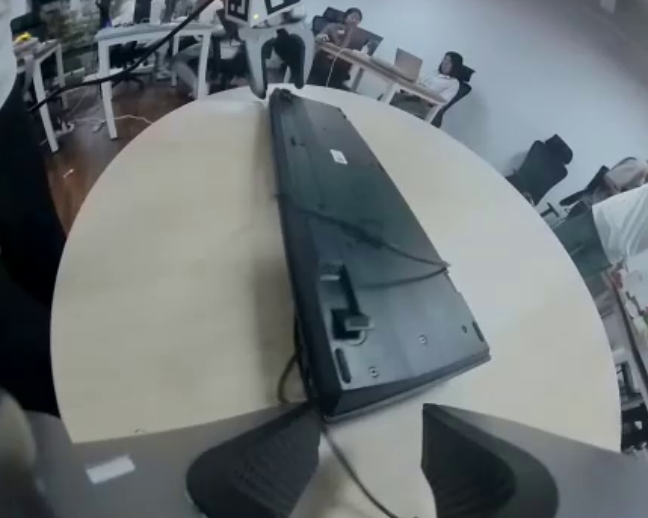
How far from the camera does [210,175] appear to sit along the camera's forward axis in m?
0.205

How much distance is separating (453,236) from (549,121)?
8.627 feet

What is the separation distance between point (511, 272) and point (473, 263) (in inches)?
3.32

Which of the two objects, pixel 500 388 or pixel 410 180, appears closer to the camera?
pixel 500 388

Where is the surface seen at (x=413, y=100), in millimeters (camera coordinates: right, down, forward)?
(715, -1455, 1788)

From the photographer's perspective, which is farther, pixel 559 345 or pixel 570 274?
pixel 570 274

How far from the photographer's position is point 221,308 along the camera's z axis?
0.133m

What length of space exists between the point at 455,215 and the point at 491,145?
2.581 m

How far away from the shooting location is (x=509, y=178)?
1706 mm

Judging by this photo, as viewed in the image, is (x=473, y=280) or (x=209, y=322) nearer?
(x=209, y=322)

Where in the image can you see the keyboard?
[354, 246]

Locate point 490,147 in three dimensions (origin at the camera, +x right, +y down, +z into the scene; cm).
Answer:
(169.7, -129.7, 198.3)

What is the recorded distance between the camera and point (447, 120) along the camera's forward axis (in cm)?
223.2

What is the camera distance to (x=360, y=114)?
44.4 cm

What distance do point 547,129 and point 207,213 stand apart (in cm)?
282.8

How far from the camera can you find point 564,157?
135.9 centimetres

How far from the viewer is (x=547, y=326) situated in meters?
0.198

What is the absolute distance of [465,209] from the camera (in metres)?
0.313
